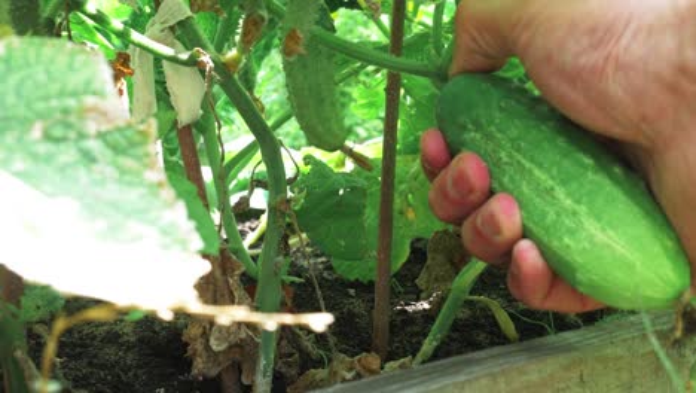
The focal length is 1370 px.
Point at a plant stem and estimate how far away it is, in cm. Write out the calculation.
Location: (223, 194)
Endpoints: (204, 106), (249, 274)
Apparent size = sqrt((249 - 204)^2 + (274 - 106)^2) = 174 px
Physical size: about 12.0 cm
Distance = focal length * physical size / apparent size = 1370 * 12.0 / 174 = 94.5 cm
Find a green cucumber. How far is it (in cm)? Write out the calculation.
Location: (568, 194)
Endpoints: (452, 81), (675, 301)
Apparent size = sqrt((675 - 452)^2 + (301 - 81)^2) = 313 px
Physical size: about 19.0 cm
Distance = focal length * physical size / apparent size = 1370 * 19.0 / 313 = 83.2 cm
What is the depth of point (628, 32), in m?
0.850
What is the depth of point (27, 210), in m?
0.568
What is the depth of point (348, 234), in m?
0.992
